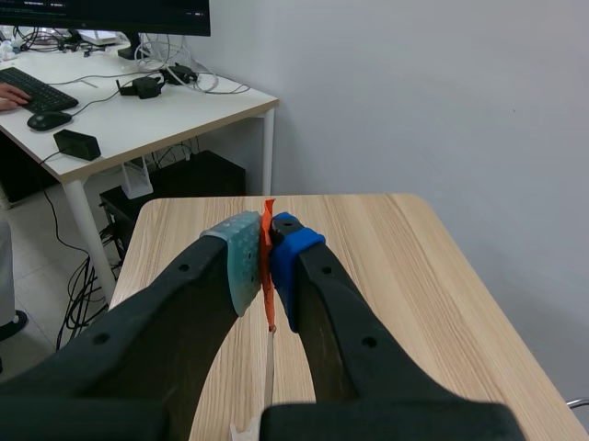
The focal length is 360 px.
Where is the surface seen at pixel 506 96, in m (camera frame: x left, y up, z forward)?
(-0.458, 0.273, 0.790)

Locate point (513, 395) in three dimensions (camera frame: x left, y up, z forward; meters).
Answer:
(-0.279, -0.232, 0.464)

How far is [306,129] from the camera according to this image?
4.011 feet

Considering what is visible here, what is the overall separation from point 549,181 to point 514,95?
212 mm

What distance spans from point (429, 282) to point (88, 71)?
1397 millimetres

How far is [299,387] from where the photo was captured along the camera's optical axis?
1.492 feet

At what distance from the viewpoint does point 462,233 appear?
100.8 centimetres

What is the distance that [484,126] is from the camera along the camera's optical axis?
0.850 metres

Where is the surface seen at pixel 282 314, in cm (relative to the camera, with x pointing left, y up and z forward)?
(2.6, -14.4, 54.0)

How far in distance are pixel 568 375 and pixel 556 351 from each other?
0.076 meters

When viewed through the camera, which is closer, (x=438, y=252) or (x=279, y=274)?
(x=279, y=274)

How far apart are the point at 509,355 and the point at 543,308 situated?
21.59 inches

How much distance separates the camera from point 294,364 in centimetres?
48.0

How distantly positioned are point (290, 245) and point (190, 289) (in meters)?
0.032

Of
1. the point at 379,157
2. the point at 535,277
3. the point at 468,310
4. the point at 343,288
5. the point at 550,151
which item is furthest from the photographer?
the point at 379,157

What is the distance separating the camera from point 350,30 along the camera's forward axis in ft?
3.165

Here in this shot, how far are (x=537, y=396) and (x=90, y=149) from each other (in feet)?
3.110

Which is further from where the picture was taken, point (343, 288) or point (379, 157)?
point (379, 157)

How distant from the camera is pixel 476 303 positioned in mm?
582

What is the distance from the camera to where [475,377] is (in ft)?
1.578

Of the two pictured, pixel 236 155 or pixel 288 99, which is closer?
pixel 288 99

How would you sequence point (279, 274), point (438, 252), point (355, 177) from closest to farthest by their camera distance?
point (279, 274) < point (438, 252) < point (355, 177)

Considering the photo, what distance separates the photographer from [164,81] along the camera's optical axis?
1230mm
